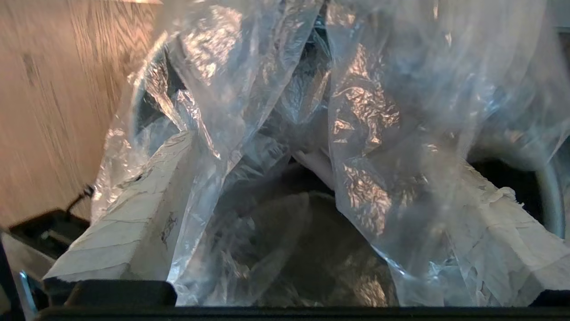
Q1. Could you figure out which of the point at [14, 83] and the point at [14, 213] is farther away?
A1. The point at [14, 213].

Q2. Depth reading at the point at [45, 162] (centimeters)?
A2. Around 86.6 cm.

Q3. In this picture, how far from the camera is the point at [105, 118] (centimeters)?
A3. Around 66.1 cm.

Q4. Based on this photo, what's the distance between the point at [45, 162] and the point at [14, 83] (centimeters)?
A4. Around 23.8 cm.

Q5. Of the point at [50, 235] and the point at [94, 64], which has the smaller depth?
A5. The point at [50, 235].

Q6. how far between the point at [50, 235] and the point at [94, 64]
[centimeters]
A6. Around 35.4 cm.

